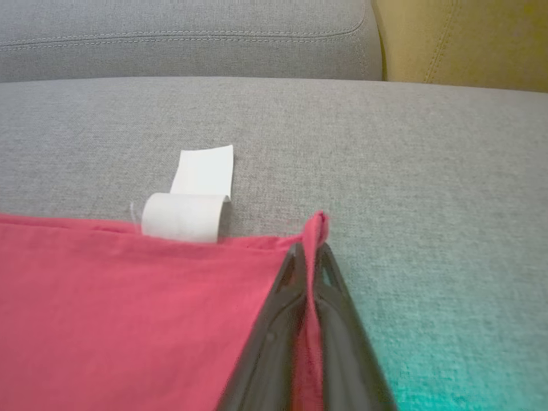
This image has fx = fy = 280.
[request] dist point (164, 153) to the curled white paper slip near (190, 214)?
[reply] 2.0in
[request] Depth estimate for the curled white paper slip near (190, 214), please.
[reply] 4.3in
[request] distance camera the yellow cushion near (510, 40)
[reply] 9.4in
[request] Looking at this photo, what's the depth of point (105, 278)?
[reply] 3.9in
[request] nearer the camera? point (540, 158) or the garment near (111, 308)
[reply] The garment near (111, 308)
